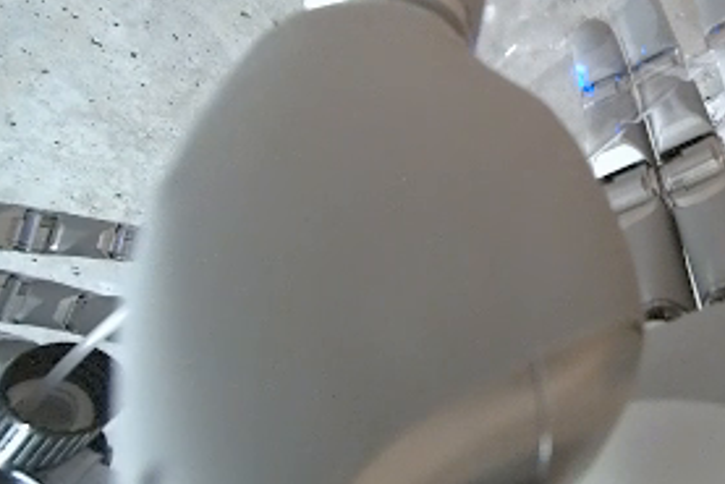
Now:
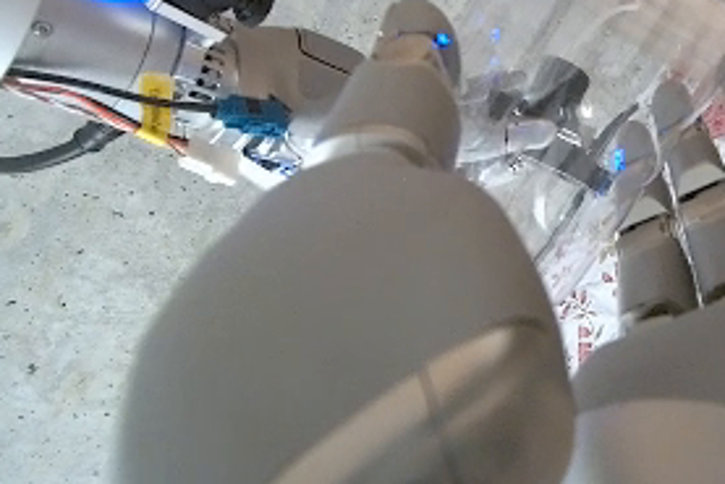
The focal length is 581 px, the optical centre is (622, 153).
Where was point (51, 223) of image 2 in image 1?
[19, 28]
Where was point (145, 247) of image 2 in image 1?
[117, 90]
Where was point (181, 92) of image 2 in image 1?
moved
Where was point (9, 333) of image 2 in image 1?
out of view
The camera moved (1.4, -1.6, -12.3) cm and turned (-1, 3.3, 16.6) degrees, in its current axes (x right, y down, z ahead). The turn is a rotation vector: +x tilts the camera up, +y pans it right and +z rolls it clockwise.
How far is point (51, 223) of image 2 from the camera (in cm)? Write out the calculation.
Match in image 1: (19, 28)
Lens distortion: small, but non-square pixels can throw off triangulation
Estimated depth ≈ 65.7 cm
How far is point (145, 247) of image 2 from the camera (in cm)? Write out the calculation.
Match in image 1: (117, 90)
Lens distortion: small, but non-square pixels can throw off triangulation
Estimated depth ≈ 71.7 cm
